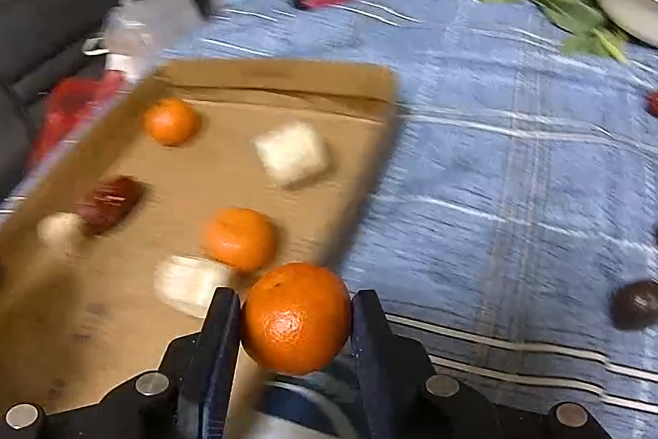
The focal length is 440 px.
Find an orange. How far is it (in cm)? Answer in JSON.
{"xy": [295, 314], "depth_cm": 11.1}
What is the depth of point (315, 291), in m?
0.12
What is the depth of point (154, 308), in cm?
21.5
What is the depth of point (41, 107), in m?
0.92
